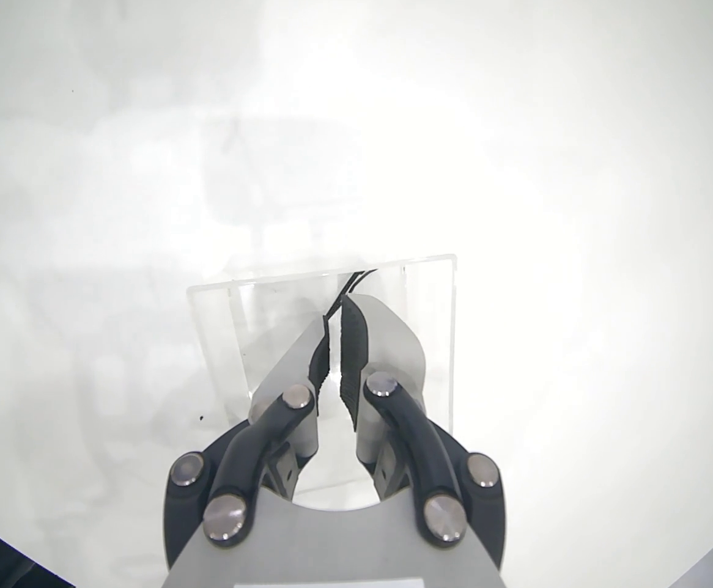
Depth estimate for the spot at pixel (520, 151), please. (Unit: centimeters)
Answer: Its depth is about 15.1 cm.
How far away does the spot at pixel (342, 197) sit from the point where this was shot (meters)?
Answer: About 0.139 m from the camera.
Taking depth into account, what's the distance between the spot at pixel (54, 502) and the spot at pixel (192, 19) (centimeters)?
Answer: Around 25.4 cm.
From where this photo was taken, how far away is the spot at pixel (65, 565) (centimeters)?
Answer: Maybe 15.0 cm.
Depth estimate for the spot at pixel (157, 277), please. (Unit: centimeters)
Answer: It's 12.9 cm away.
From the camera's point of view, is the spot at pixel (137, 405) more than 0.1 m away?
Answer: Yep
